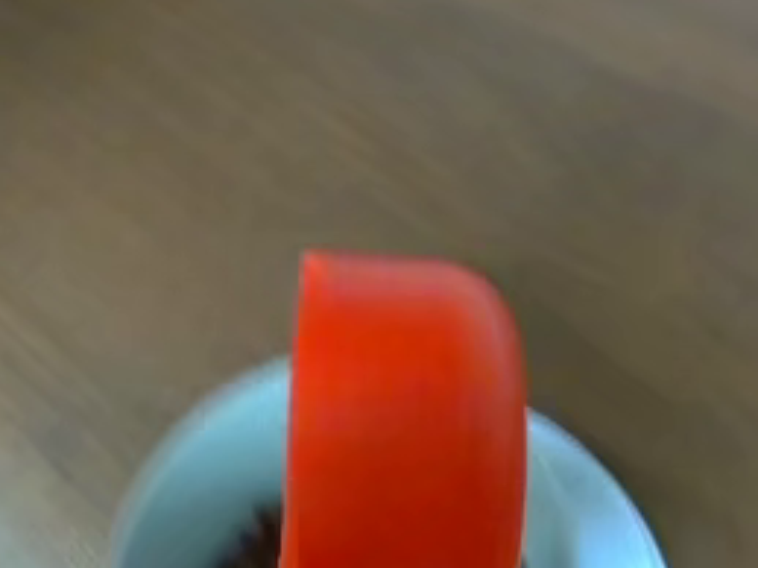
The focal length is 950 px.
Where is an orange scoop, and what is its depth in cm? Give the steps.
Location: (405, 434)
Edges: (288, 468), (524, 484)
Size in the image = √((524 - 288)² + (484 - 468)²) = 237 px
Actual size ≈ 2.8 cm
Depth = focal length × actual size / size in the image = 950 × 2.8 / 237 = 11.2 cm
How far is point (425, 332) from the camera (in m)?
0.114
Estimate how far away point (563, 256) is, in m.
0.353
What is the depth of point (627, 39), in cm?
39.1
